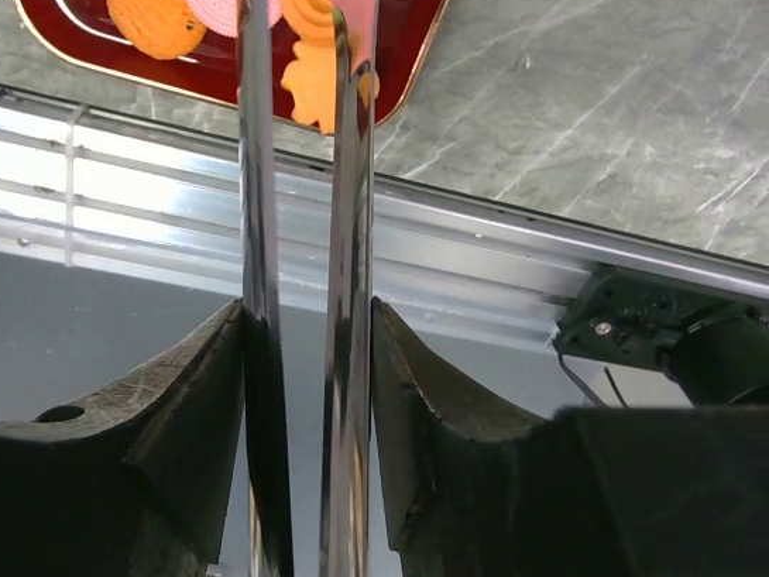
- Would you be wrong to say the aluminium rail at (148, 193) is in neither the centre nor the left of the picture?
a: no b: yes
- b
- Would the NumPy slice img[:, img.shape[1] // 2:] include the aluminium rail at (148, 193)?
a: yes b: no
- b
